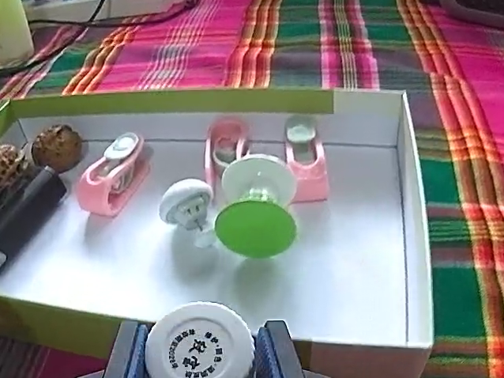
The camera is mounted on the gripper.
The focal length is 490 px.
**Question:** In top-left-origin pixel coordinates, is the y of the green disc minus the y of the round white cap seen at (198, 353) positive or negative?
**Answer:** negative

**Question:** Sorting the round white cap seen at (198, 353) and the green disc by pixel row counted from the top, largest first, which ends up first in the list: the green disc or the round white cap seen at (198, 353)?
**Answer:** the round white cap

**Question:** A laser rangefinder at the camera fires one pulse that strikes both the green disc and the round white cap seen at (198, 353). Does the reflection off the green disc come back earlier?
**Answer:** no

